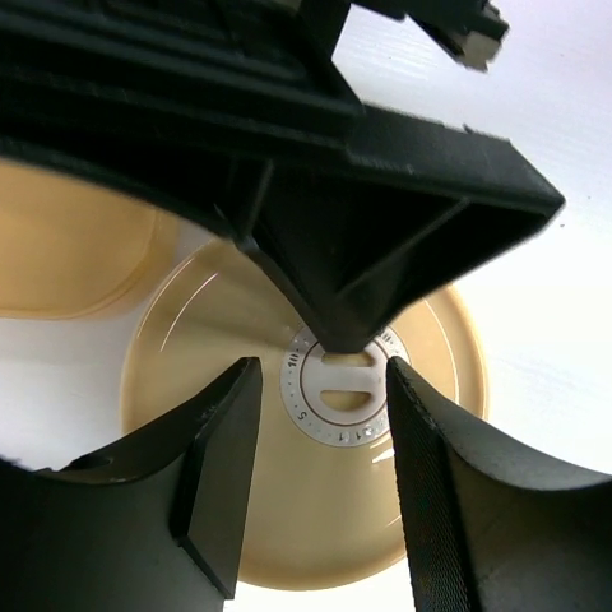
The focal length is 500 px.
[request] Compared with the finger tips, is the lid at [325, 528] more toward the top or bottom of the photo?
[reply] The lid at [325, 528] is closer to the bottom edge than the finger tips.
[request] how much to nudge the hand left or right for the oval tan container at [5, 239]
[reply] That's 4.3 in to the left.
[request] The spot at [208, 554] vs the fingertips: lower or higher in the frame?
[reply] The spot at [208, 554] is lower in the frame.
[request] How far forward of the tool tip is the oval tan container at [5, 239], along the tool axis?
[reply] About 1.8 in, forward only.
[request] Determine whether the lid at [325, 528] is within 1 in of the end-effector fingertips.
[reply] nope
